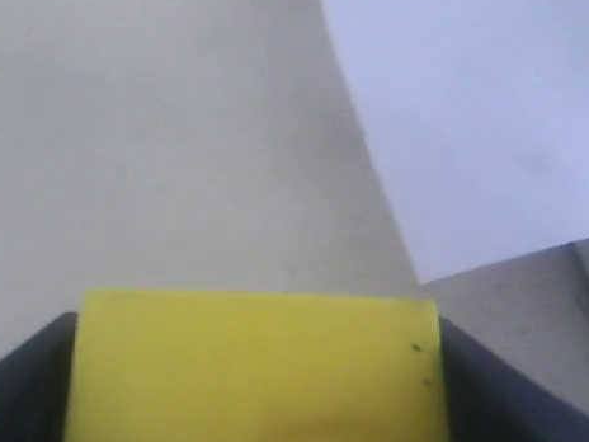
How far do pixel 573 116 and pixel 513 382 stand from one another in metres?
0.137

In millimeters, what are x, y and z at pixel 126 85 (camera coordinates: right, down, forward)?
(-63, -50, 230)

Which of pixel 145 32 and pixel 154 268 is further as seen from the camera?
pixel 145 32

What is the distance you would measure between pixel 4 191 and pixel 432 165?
140mm

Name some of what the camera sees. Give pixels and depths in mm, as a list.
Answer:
- yellow cube (257, 417): 95 mm

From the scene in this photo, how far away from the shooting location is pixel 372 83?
20.6cm

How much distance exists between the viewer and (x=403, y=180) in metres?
0.191

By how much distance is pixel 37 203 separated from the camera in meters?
0.205

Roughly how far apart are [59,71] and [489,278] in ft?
0.562

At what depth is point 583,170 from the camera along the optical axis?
0.197 m

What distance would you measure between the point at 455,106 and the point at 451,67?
0.050ft

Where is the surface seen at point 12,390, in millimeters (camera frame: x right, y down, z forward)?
(-38, 23, 83)

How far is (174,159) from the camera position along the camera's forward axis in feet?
0.721

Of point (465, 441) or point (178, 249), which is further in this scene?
point (178, 249)

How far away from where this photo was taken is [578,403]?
202mm

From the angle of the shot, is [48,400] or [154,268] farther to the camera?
[154,268]

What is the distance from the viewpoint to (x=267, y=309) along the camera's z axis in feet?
0.338

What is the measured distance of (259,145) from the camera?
227 millimetres
